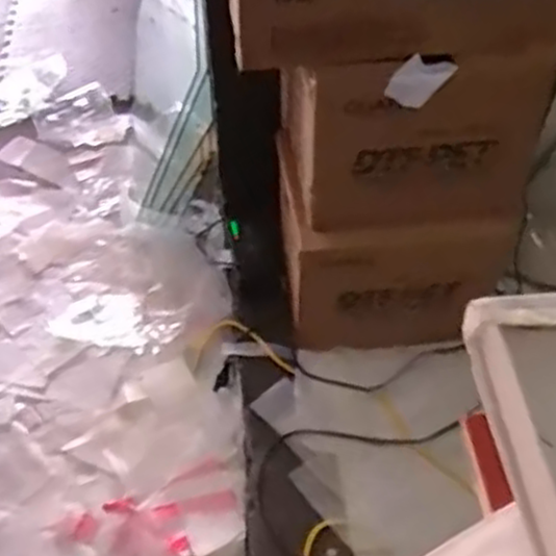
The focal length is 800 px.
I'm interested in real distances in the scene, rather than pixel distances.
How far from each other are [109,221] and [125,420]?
56.3cm

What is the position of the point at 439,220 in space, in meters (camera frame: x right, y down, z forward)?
(0.290, -0.105, 1.455)

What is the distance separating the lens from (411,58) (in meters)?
1.22

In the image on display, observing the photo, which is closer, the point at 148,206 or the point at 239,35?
the point at 239,35

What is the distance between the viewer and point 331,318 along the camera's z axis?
5.322 feet

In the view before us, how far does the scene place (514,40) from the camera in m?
1.23

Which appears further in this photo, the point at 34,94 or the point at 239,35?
the point at 34,94

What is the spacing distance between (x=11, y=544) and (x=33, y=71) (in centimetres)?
137.9

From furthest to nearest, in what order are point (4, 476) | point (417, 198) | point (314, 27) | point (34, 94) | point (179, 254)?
point (34, 94) → point (179, 254) → point (4, 476) → point (417, 198) → point (314, 27)

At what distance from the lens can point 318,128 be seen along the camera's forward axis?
1.29 meters

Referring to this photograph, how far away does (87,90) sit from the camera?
2155mm

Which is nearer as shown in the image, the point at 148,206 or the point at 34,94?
the point at 148,206

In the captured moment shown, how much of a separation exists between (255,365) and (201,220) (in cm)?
50.3

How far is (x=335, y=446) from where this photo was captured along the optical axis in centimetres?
151.0

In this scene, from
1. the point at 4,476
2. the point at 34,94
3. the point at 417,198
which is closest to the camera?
the point at 417,198

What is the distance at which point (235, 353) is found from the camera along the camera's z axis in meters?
1.69

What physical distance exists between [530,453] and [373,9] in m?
0.88

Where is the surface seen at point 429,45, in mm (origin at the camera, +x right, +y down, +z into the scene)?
(238, -365, 1244)

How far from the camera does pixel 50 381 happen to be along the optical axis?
1.70m

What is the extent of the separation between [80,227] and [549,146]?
1.14m

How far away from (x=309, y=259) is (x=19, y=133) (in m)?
1.10

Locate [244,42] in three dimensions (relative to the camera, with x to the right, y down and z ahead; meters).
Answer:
(-0.052, -0.363, 1.207)

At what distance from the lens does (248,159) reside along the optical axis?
1.74 meters
